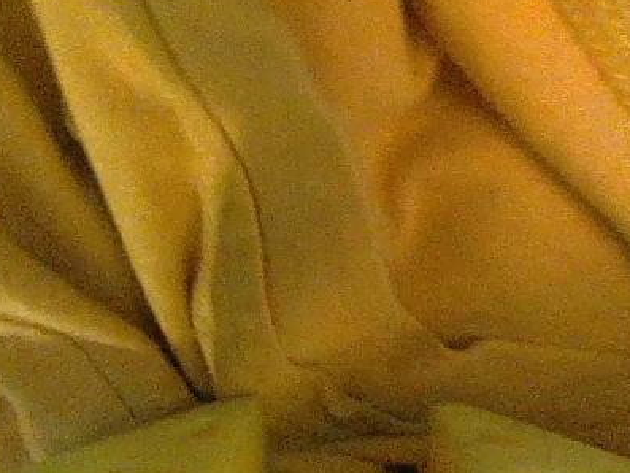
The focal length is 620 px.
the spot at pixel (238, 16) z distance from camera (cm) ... 8.5
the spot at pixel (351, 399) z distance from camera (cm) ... 9.9
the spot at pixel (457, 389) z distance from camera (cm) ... 10.2
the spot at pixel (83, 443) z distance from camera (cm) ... 8.9
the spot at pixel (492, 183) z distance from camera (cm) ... 10.5
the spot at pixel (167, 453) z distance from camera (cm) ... 7.5
